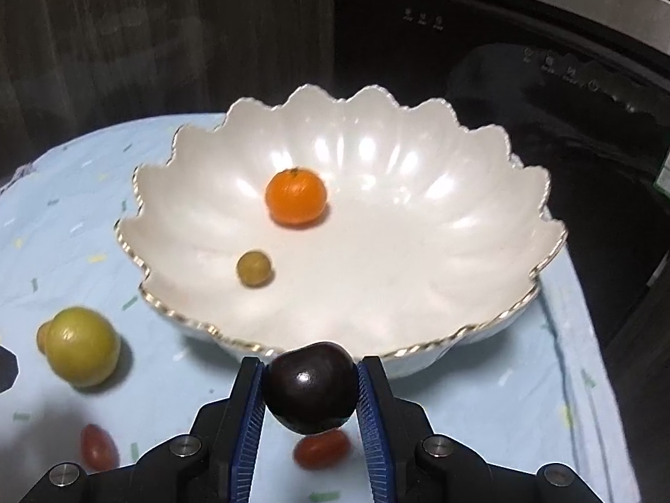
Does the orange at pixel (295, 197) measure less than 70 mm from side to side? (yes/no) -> yes
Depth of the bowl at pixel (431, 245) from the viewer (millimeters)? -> ~289 mm
